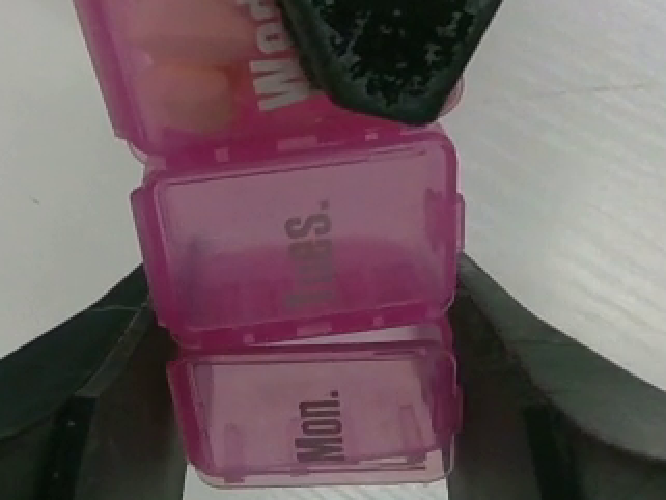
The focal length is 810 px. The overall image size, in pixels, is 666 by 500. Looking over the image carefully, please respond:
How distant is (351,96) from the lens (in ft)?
0.271

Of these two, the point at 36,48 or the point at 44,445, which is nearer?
the point at 44,445

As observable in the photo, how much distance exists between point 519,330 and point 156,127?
52 mm

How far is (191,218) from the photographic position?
103 millimetres

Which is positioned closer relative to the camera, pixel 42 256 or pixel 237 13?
pixel 237 13

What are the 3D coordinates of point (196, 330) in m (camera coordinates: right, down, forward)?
(-0.018, 0.011, 0.110)

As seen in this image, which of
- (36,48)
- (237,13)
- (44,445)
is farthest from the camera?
(36,48)

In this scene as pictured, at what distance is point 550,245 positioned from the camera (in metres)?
0.215

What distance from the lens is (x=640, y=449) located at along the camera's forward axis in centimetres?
6.3

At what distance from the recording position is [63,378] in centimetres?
8.7

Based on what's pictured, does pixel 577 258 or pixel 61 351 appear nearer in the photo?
pixel 61 351

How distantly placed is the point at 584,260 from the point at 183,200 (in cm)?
14.1

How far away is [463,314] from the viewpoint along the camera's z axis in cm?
11.5

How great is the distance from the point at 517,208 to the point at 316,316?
0.119 meters

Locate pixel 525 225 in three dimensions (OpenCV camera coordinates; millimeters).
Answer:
(51, -7, 215)

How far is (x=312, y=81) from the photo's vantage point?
9.3 cm

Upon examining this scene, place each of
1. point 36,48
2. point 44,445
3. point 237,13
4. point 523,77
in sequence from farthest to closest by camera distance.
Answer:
point 36,48, point 523,77, point 237,13, point 44,445

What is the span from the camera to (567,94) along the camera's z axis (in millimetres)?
207

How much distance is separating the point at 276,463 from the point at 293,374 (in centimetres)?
1.4

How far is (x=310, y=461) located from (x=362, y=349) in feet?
0.062

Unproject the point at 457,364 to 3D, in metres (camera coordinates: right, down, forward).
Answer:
(0.017, 0.016, 0.117)

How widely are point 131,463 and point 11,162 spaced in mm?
169

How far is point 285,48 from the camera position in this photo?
0.091m
